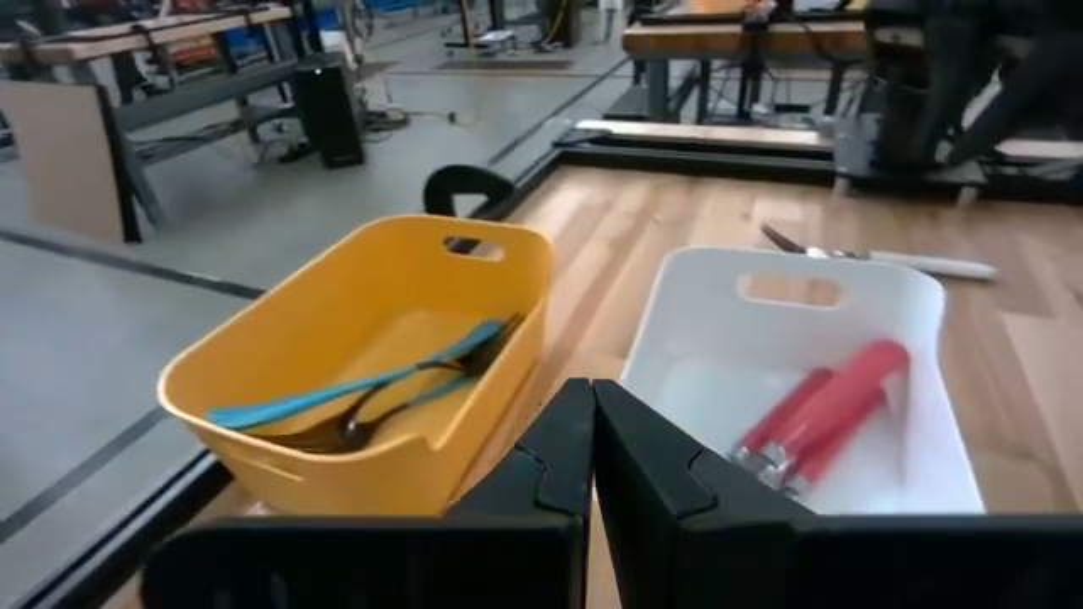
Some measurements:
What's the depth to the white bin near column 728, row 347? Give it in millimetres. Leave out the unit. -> 338
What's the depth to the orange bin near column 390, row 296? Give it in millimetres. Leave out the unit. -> 401
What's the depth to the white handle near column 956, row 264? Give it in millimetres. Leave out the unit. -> 417
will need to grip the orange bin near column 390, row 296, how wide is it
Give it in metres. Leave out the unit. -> 0.203
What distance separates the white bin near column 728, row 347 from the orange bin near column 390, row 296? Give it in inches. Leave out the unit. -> 9.3
